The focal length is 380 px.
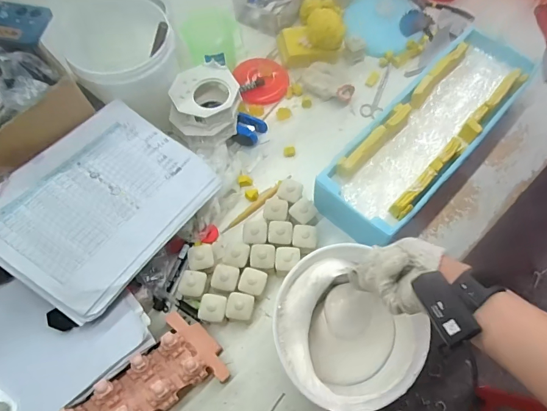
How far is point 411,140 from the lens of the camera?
683 millimetres

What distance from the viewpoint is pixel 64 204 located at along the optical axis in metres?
0.584

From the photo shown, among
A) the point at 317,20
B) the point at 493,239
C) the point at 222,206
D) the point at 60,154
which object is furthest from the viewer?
the point at 493,239

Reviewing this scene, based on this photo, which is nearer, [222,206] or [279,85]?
[222,206]

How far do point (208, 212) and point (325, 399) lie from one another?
35.8 centimetres

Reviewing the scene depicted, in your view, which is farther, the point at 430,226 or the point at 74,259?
the point at 430,226

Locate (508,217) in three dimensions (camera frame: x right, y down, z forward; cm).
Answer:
(93.5, 4.7, 144.4)

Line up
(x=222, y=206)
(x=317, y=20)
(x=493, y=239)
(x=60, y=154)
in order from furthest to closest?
(x=493, y=239) → (x=317, y=20) → (x=222, y=206) → (x=60, y=154)

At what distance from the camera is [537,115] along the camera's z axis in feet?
2.536

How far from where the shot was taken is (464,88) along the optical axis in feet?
2.415

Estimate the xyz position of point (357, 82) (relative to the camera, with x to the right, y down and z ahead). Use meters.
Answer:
(0.182, -0.260, 0.831)

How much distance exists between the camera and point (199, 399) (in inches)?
22.46

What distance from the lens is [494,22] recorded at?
0.977 metres

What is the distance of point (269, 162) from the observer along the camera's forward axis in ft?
2.478

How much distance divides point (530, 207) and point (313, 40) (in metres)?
1.202

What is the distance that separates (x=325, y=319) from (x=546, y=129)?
61.2cm

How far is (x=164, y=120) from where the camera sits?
0.719 meters

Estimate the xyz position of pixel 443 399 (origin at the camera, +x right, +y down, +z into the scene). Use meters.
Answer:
(0.598, 0.679, 1.238)

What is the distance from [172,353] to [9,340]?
223 millimetres

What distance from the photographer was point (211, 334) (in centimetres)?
60.6

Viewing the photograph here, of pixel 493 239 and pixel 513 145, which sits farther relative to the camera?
pixel 493 239

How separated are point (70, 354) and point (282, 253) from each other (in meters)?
0.340

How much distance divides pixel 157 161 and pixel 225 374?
0.355m
